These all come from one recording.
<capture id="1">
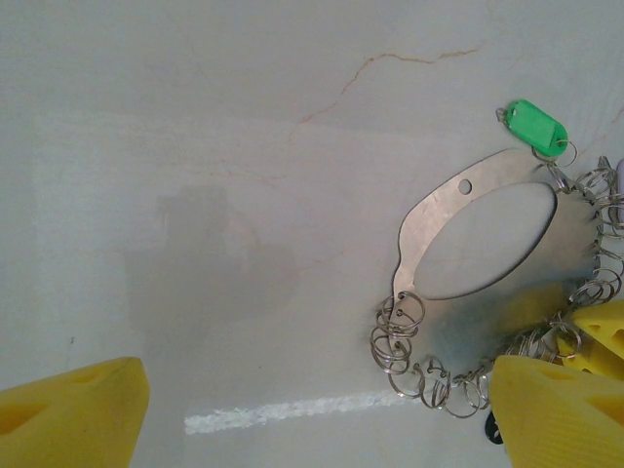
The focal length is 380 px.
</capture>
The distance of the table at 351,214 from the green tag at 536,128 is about 13.3 cm.
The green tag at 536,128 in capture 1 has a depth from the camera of 23.5 cm.
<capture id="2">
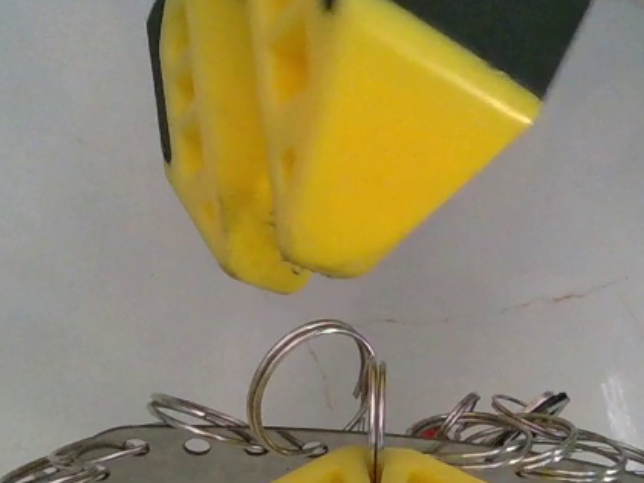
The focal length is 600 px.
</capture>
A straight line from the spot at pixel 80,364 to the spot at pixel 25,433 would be 3.1 cm long.
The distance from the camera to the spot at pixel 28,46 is 37.6 cm.
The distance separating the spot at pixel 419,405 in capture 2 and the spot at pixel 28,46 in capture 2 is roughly 31.7 cm.
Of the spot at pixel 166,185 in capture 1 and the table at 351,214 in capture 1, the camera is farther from the table at 351,214 in capture 1.
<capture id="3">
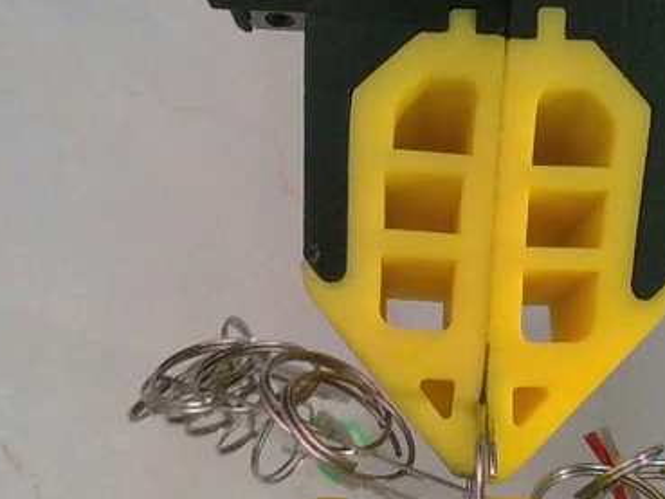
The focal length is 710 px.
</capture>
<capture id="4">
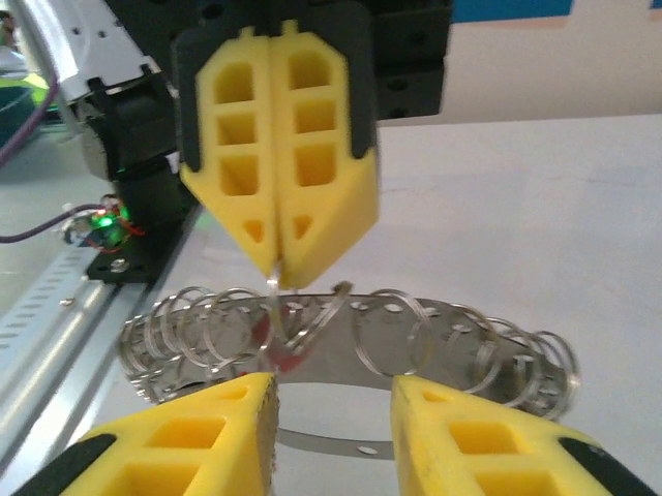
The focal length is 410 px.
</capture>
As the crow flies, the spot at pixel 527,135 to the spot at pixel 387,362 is 56.2 cm.
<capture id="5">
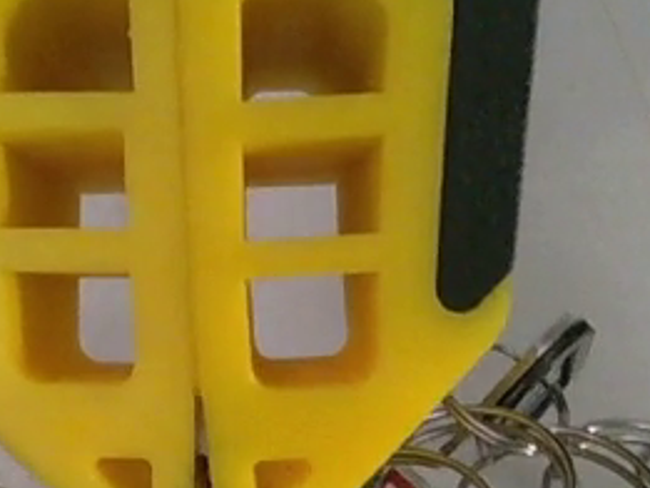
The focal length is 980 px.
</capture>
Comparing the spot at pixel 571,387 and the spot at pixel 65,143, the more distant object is the spot at pixel 571,387.
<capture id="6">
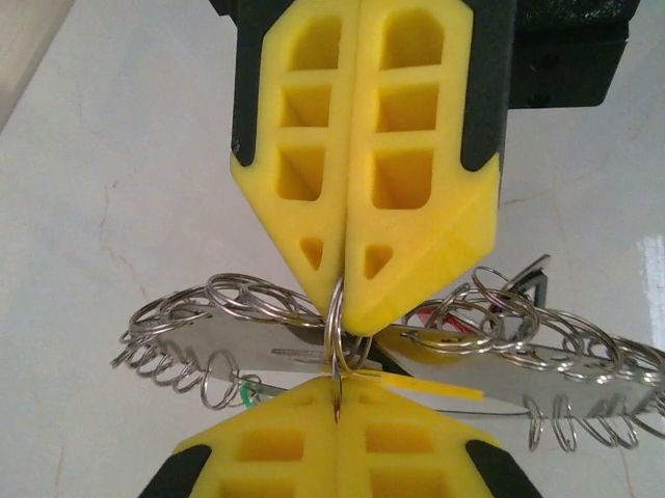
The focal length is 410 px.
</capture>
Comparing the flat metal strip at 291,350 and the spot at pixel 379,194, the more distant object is the flat metal strip at 291,350.
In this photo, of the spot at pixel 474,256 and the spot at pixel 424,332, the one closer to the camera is the spot at pixel 474,256.
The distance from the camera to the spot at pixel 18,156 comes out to 46.9 cm.
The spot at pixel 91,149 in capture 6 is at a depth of 43.3 cm.
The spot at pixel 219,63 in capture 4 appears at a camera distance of 10.4 cm.
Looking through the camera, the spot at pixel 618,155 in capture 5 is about 23.7 cm away.
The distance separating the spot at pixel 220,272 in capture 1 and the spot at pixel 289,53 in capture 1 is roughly 11.4 cm.
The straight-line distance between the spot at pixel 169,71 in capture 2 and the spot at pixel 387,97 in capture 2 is 6.4 cm.
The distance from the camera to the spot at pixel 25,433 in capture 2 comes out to 22.9 cm.
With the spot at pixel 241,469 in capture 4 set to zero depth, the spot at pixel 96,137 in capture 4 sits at 27.6 cm.
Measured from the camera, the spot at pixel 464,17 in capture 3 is 9.2 cm away.
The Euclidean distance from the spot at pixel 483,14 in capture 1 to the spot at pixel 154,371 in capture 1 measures 26.6 cm.
